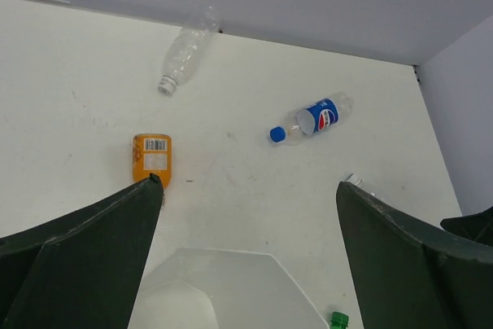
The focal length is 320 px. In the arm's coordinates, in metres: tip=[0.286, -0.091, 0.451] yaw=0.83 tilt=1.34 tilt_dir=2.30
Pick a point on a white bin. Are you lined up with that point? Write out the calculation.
White bin: pixel (244, 273)
Spot straight below the gripper: (152, 264)
Offset right in the image ≈ 0.083 m
Offset up in the image ≈ -0.021 m
Image right, in the arm's axes = (cos(yaw), sin(yaw)) = (cos(0.83), sin(0.83)) = (0.675, 0.738)
Image up, in the arm's axes = (-sin(yaw), cos(yaw)) = (-0.738, 0.675)
Move = offset right × image right + offset up × image up = 0.083 × (0.675, 0.738) + (-0.021) × (-0.738, 0.675) = (0.072, 0.047) m
New position = tip + move = (0.286, -0.091) + (0.072, 0.047) = (0.358, -0.044) m
Distance to move = √(0.072² + 0.047²) = 0.086 m
Lined up (within 0.02 m)? 0.086 ≥ 0.02, so no
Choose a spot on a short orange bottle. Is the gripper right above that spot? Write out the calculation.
Short orange bottle: pixel (151, 156)
Spot straight below the gripper: (152, 264)
Offset right in the image ≈ -0.031 m
Offset up in the image ≈ 0.156 m
Image right, in the arm's axes = (cos(yaw), sin(yaw)) = (cos(0.83), sin(0.83)) = (0.675, 0.738)
Image up, in the arm's axes = (-sin(yaw), cos(yaw)) = (-0.738, 0.675)
Move = offset right × image right + offset up × image up = -0.031 × (0.675, 0.738) + 0.156 × (-0.738, 0.675) = (-0.136, 0.082) m
New position = tip + move = (0.286, -0.091) + (-0.136, 0.082) = (0.150, -0.009) m
Distance to move = √((-0.136)² + 0.082²) = 0.159 m
Lined up (within 0.02 m)? 0.159 ≥ 0.02, so no
